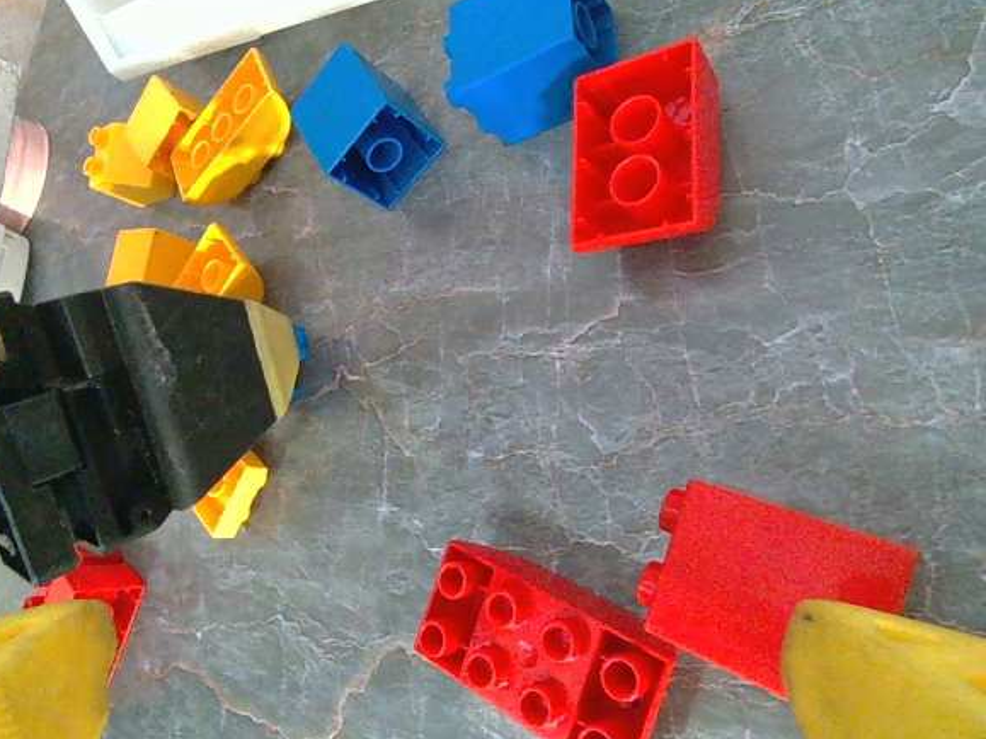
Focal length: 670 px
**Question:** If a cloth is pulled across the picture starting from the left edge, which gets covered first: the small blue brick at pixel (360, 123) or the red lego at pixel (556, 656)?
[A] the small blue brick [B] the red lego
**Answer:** A

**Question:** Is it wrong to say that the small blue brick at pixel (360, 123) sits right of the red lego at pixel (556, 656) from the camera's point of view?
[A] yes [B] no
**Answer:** A

